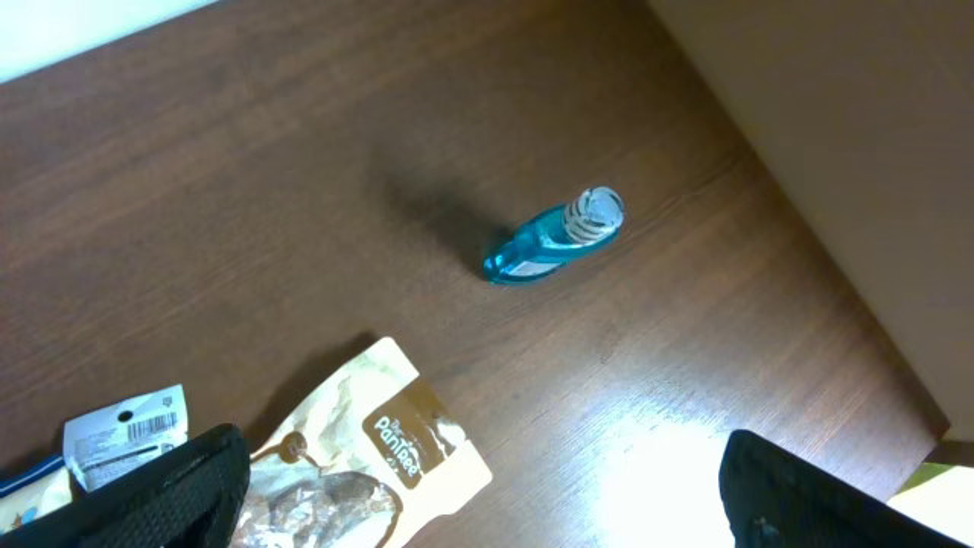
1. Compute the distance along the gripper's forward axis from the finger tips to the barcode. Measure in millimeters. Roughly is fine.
Roughly 219 mm
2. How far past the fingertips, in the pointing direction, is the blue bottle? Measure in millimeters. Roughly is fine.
Roughly 241 mm
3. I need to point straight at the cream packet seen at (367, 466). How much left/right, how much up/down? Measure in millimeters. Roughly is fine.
91 mm left, 225 mm down
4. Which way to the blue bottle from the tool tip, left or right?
Right
